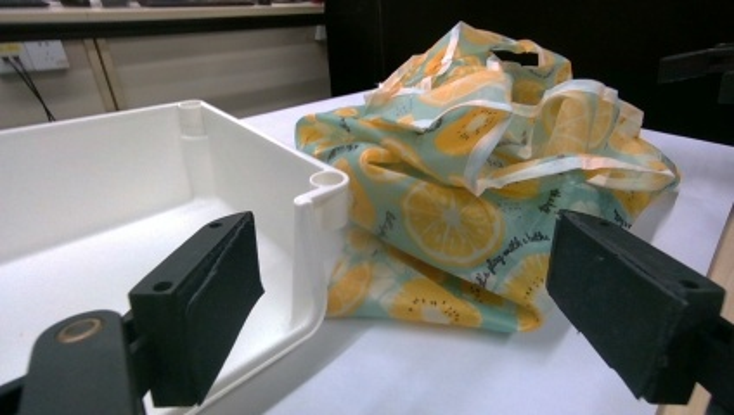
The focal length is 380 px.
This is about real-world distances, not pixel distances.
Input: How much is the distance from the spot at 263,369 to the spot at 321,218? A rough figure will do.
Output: about 8 centimeters
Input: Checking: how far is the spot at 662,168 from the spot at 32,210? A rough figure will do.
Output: about 39 centimeters
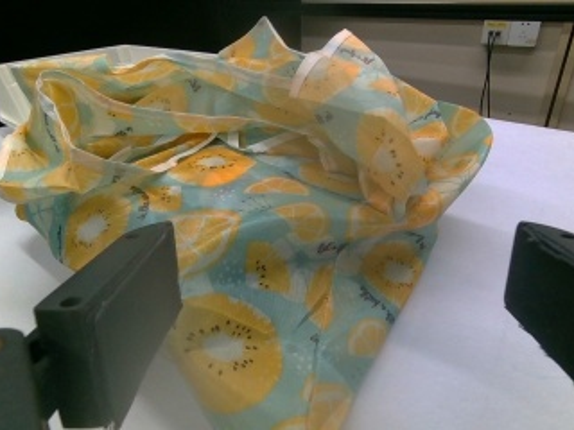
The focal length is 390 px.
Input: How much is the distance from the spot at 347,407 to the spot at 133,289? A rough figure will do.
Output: about 12 centimeters
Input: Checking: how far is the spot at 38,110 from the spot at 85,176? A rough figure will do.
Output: about 6 centimeters
